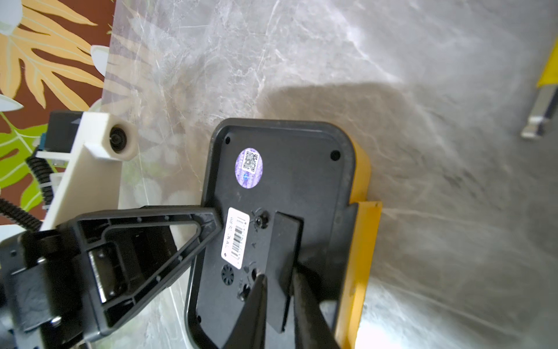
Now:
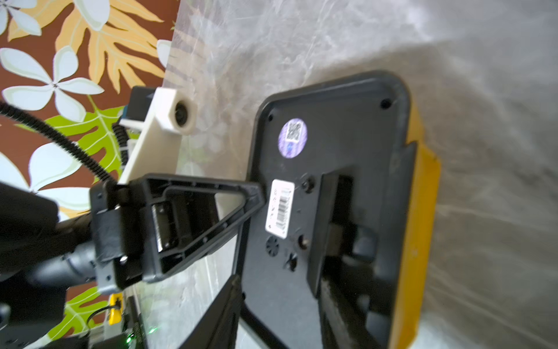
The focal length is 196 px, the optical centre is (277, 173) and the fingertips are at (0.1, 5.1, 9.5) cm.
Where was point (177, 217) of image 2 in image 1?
[122, 259]
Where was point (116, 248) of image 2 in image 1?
[43, 312]
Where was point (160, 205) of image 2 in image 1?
[100, 250]
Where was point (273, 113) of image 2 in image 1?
[229, 136]
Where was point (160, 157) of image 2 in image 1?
[96, 189]
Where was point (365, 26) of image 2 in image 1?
[310, 41]
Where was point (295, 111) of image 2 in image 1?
[251, 140]
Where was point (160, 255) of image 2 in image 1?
[104, 307]
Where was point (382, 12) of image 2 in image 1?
[324, 29]
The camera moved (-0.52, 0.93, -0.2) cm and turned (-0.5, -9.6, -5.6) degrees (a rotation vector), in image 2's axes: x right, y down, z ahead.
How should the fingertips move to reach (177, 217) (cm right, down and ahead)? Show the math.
Match in image 1: (122, 259)
Lens distortion: small, but non-square pixels can throw off triangulation
Depth ≈ 13.5 cm
Right of the camera ≈ -6.9 cm
Down from the camera ≈ 2.8 cm
Offset = (right, down, depth) - fingertips = (-6.9, 2.8, 13.5) - (0.1, 5.1, 9.5) = (-7.0, -2.3, 4.0) cm
Would closing now pinch that exact spot? no
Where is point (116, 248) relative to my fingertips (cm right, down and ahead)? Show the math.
Match in image 1: (43, 312)
Lens distortion: small, but non-square pixels can throw off triangulation
Depth ≈ 11.8 cm
Right of the camera ≈ -9.8 cm
Down from the camera ≈ 4.2 cm
Offset = (right, down, depth) - fingertips = (-9.8, 4.2, 11.8) - (0.1, 5.1, 9.5) = (-9.9, -0.9, 2.3) cm
Would closing now pinch that exact spot? no
